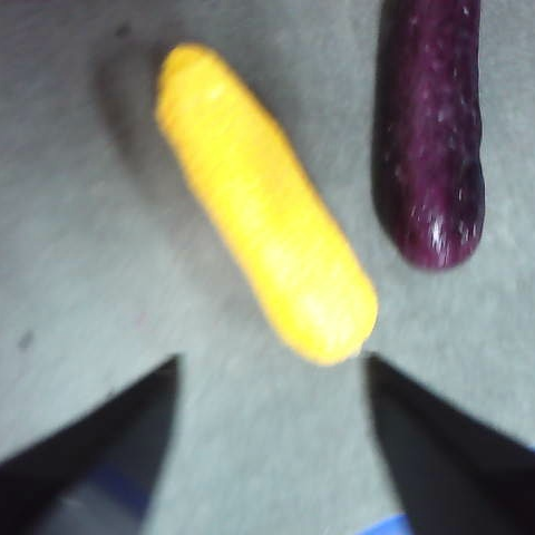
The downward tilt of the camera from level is 70°.
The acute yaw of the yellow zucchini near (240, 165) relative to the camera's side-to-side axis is 58°.
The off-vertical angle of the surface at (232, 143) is 81°.
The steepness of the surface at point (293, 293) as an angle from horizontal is 23°.
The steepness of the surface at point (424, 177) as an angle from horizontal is 33°.
